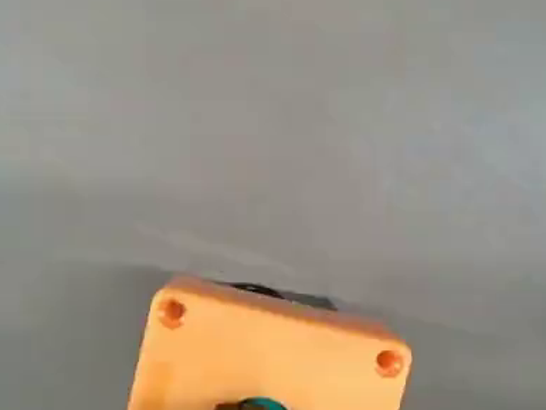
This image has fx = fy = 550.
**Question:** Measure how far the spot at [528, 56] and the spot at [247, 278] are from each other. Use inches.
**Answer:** 5.8 inches

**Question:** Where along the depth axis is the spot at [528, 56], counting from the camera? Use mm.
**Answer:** Roughly 229 millimeters.

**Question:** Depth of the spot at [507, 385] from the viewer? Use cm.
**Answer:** The depth is 23.3 centimeters.

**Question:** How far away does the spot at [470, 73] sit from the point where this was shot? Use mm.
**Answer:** Estimated at 229 millimeters.

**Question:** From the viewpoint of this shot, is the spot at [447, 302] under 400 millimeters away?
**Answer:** Yes.

